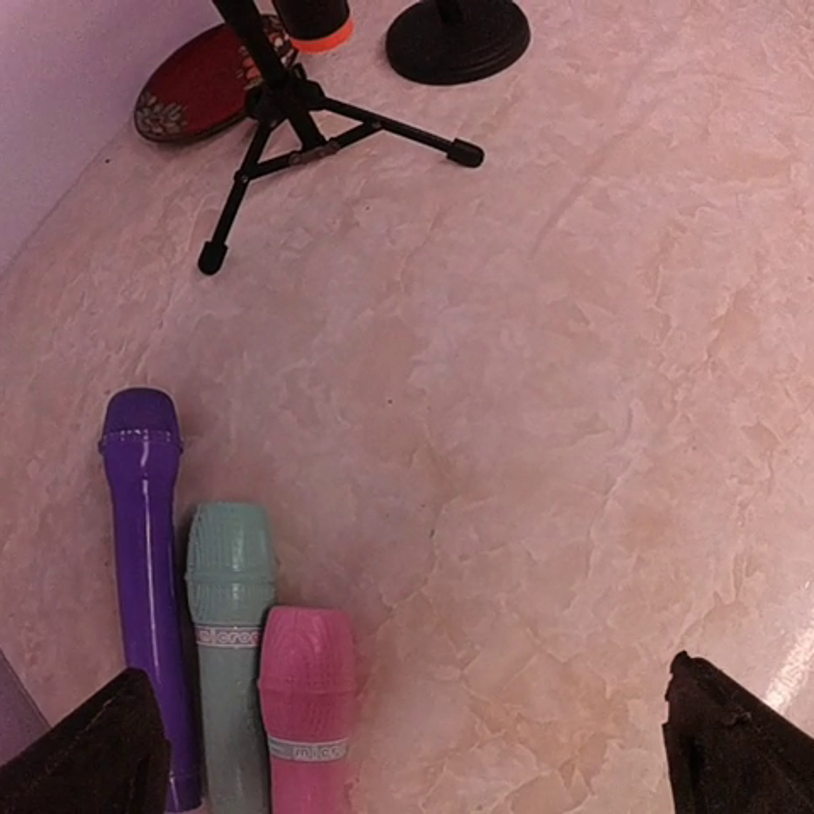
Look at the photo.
**Is the TCP nearer the pink microphone or the black round-based stand near (445,41)?**
the pink microphone

**Moving forward 4.9 inches along where it's aimed, does the hand stay short of the tripod? True or false?**
true

**Relative to the gripper's current aim, how far over and up or down is the tripod (inches)?**
2.7 inches left, then 4.4 inches up

